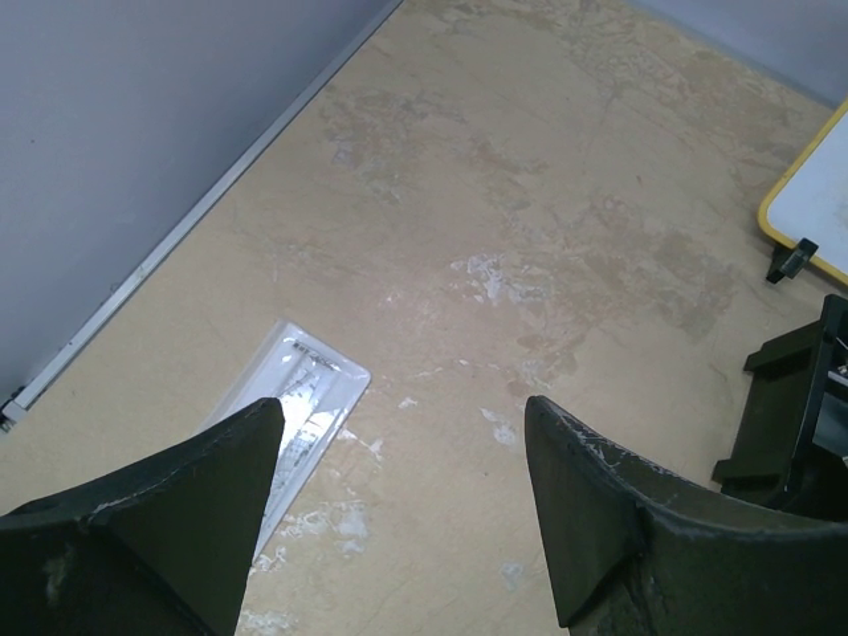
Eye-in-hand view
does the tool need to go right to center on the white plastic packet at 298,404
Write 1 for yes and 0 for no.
0
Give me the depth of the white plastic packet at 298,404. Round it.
Around 36 cm.
